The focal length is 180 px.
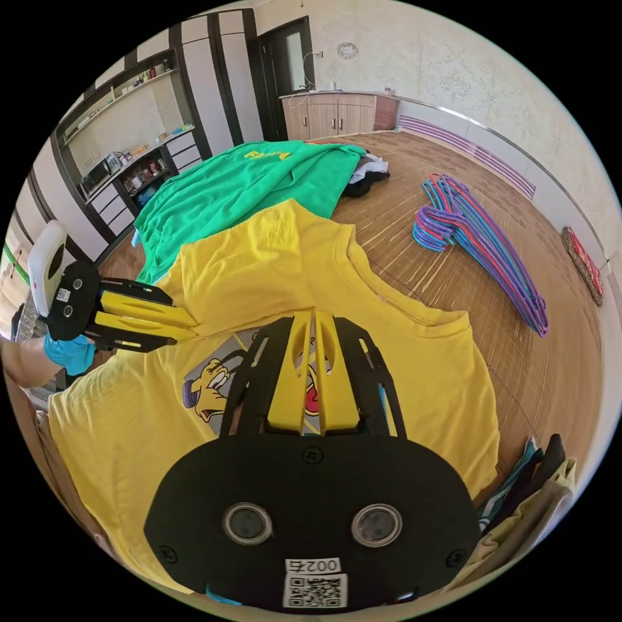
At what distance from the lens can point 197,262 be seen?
22.9 cm

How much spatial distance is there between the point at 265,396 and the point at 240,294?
0.177 meters

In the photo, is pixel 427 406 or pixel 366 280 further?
pixel 366 280

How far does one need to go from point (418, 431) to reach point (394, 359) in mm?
87

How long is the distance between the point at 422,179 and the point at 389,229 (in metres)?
0.380

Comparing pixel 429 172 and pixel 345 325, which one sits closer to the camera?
pixel 345 325

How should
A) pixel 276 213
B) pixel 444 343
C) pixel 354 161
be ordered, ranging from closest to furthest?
1. pixel 444 343
2. pixel 276 213
3. pixel 354 161

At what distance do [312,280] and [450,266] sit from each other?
247 mm

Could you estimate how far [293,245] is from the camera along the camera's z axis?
0.252 metres

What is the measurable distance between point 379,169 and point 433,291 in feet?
1.184

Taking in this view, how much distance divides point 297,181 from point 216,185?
24.0 cm

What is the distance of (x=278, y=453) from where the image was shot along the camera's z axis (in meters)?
0.044

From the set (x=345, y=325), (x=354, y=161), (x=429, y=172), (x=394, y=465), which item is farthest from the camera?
(x=429, y=172)

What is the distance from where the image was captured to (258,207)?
29.0 centimetres

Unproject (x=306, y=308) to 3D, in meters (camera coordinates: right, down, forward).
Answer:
(-0.008, -0.007, 0.216)

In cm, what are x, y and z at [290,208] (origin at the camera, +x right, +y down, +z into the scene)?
(-3.7, -17.4, 26.8)

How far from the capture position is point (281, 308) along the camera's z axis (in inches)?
8.48

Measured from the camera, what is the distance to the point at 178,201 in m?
0.332

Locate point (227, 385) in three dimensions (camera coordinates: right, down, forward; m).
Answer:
(-0.097, 0.081, 0.184)

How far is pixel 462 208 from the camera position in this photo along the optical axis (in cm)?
33.7

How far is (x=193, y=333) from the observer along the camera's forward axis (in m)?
0.203

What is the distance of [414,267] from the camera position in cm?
25.9

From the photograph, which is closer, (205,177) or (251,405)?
(251,405)
